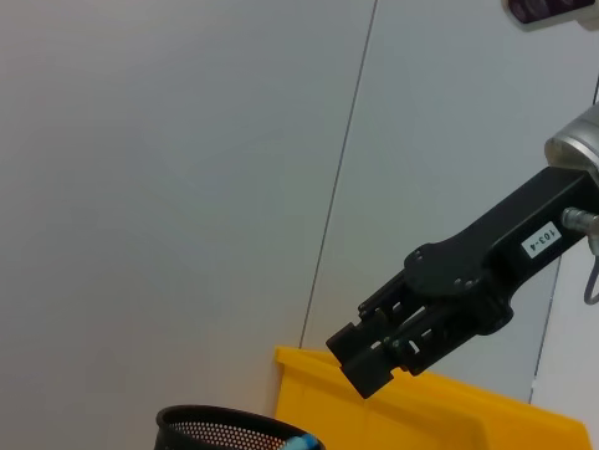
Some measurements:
> Which of these is closer to the viewer: the surface at (418,105) or the surface at (35,67)?
the surface at (35,67)
> In terms of distance to the camera, which is greater: the surface at (424,97) or the surface at (114,129)?
the surface at (424,97)
> Depth order question: does the surface at (170,229) come after the surface at (16,86) going away from the camera? Yes or no?
yes
> What's the depth of the surface at (134,117) in this frame?
47 cm
> Could you work out the distance between the surface at (134,117) and the surface at (424,97)?
30 cm
